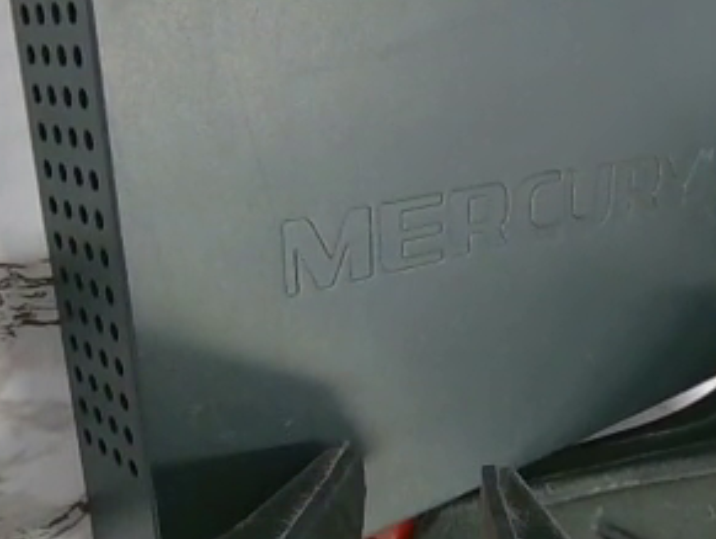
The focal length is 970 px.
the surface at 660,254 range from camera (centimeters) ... 20
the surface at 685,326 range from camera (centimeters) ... 21
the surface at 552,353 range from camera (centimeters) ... 18
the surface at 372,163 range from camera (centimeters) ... 15
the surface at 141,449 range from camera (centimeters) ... 13
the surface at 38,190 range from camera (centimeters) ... 14
